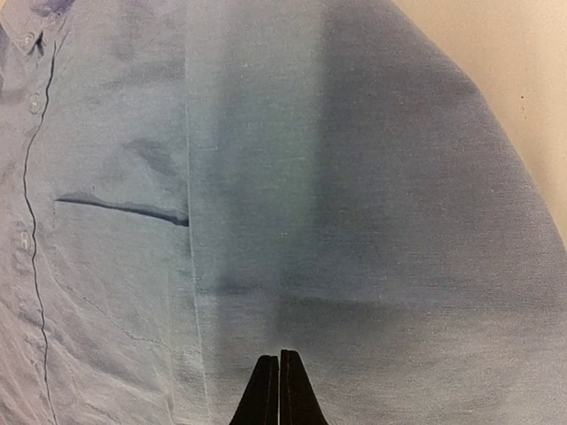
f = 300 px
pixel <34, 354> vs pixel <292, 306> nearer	pixel <292, 306>
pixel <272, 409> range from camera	66 mm
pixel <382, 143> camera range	85 mm
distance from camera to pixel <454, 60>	79 mm
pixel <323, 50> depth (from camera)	90 mm
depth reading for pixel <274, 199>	94 mm
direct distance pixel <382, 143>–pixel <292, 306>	57 mm
